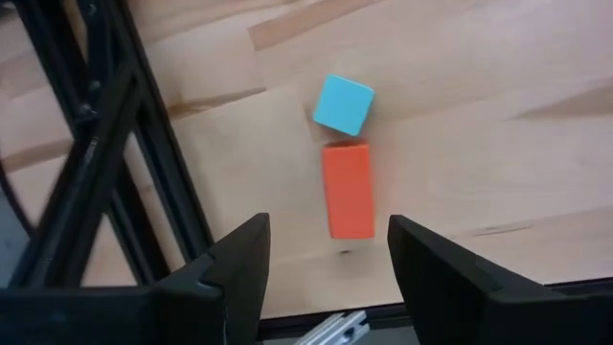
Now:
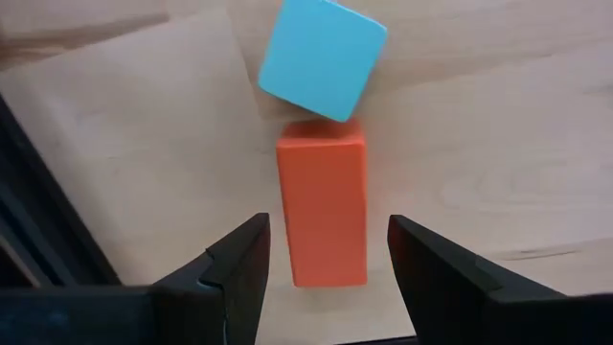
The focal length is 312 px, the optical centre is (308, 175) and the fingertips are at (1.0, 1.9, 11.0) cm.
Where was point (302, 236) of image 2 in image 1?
[335, 205]
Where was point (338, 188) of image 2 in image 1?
[355, 174]
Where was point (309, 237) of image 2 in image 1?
[339, 206]
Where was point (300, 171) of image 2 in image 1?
[333, 164]
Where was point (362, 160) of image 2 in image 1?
[367, 157]
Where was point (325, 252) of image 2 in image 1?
[348, 216]
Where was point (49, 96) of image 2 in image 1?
[198, 131]
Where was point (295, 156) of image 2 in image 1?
[331, 156]
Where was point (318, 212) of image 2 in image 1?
[344, 190]
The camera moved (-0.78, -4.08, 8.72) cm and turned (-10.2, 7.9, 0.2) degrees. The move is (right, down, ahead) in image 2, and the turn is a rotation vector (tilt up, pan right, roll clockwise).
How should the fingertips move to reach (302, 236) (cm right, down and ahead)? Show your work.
Match in image 1: (335, 205)
Lens distortion: small
Without the rotation = (335, 205) rotated by (10.2, -7.9, -0.2) degrees = (292, 149)
Disparity in y = 149 - 236 = -87 px
Pixels from centre = 149 - 175 = -26 px
Depth = (focal length * move down - pixels from centre * move ahead) / disparity = (312 * (-4.08) - (-26) * 8.72) / (-87) = (-1272.96 - (-226.72)) / (-87) = -1046.24 / (-87) = 12.0 cm
Right of the camera = (x - centre x) * depth / focal length = (302 - 308) * 12.0 / 312 = -0.2 cm
Down from the camera = (y - centre y) * depth / focal length = (236 - 175) * 12.0 / 312 = 2.3 cm
From the fingertips = (right, down, depth) - fingertips = (-0.2, 2.3, 12.0) - (1.0, 1.9, 11.0) = (-1.2, 0.4, 1.0) cm
Between the fingers? maybe
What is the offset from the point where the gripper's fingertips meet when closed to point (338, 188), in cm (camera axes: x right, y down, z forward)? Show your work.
Match in image 1: (355, 174)
Lens distortion: small
Without the rotation = (355, 174) rotated by (10.2, -7.9, -0.2) degrees = (312, 118)
Disparity in y = 118 - 188 = -70 px
Pixels from centre = 118 - 175 = -57 px
Depth = (focal length * move down - pixels from centre * move ahead) / disparity = (312 * (-4.08) - (-57) * 8.72) / (-70) = (-1272.96 - (-497.04)) / (-70) = -775.92 / (-70) = 11.1 cm
Right of the camera = (x - centre x) * depth / focal length = (338 - 308) * 11.1 / 312 = 1.1 cm
Down from the camera = (y - centre y) * depth / focal length = (188 - 175) * 11.1 / 312 = 0.5 cm
From the fingertips = (right, down, depth) - fingertips = (1.1, 0.5, 11.1) - (1.0, 1.9, 11.0) = (0.1, -1.4, 0.1) cm
Between the fingers? maybe
